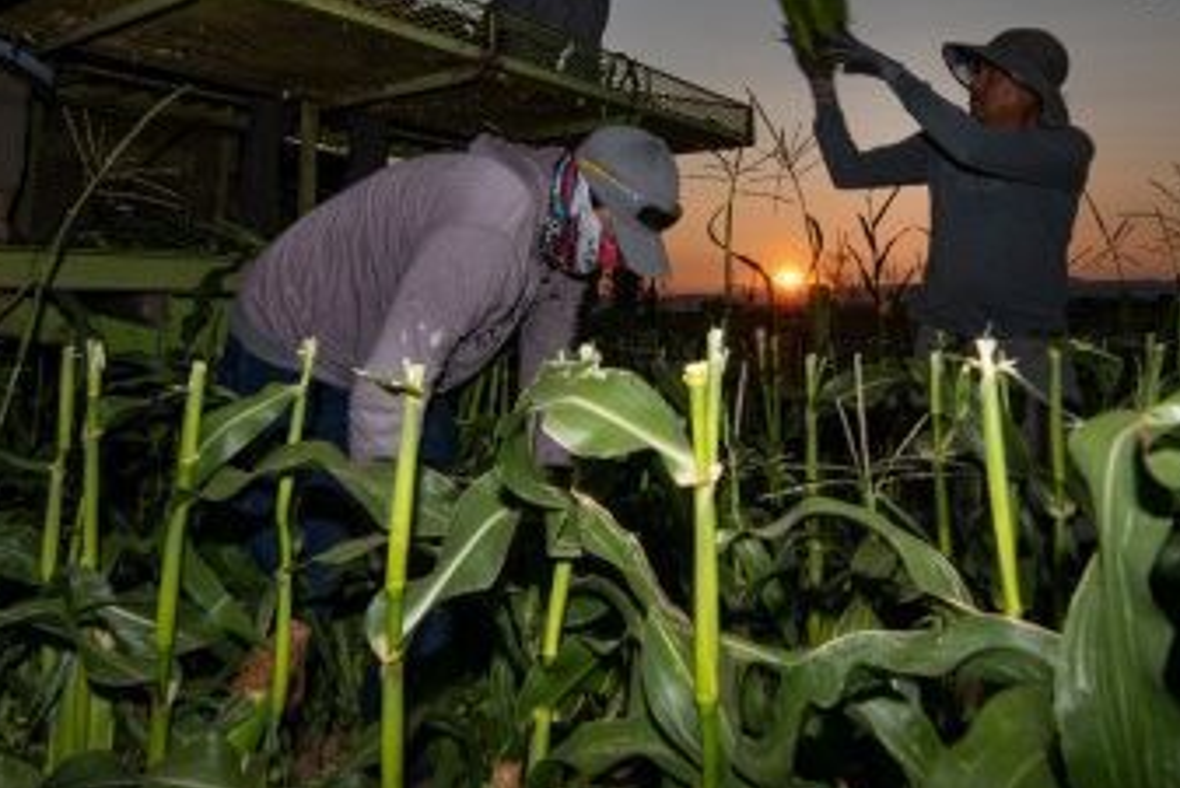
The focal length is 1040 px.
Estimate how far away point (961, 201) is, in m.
2.77
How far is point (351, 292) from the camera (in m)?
2.00
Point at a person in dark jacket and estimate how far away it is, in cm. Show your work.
Location: (978, 187)
Edges: (943, 50), (1048, 394)
Size in the image = √((1048 - 943)² + (394 - 50)²) = 360 px
Real size ≈ 94.1 cm
Depth = focal length × real size / size in the image = 1040 × 94.1 / 360 = 271.8 cm
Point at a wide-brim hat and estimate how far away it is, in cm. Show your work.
Location: (635, 190)
Edges: (614, 127), (660, 274)
Size in the image = √((660 - 614)² + (274 - 127)²) = 154 px
Real size ≈ 27.9 cm
Depth = focal length × real size / size in the image = 1040 × 27.9 / 154 = 188.4 cm
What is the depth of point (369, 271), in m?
1.97
